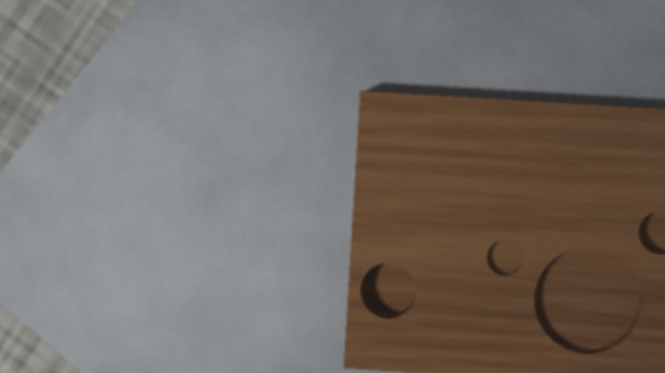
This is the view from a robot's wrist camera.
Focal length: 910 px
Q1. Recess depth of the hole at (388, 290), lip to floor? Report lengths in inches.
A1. 0.5 inches

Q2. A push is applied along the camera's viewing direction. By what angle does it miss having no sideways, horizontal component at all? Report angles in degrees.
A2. 9°

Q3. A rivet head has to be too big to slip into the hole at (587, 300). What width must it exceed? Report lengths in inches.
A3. 1.9 inches

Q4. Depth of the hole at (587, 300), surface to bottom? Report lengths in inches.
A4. 0.3 inches

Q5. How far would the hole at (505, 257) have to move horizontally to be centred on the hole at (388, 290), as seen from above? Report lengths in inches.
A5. 2.2 inches

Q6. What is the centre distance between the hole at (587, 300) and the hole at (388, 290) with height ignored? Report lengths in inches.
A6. 3.6 inches

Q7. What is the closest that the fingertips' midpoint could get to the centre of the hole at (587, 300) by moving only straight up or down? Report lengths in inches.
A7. 2.9 inches

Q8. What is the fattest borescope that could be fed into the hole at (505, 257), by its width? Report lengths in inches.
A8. 0.7 inches

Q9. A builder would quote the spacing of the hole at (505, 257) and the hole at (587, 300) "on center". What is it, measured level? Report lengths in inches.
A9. 1.7 inches

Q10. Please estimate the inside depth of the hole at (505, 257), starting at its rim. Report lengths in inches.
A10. 0.2 inches

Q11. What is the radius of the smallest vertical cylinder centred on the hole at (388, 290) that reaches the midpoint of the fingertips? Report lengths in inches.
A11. 2.0 inches

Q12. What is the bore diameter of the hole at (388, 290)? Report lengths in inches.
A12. 1.0 inches

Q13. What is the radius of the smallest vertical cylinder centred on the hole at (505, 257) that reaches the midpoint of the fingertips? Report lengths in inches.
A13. 1.3 inches

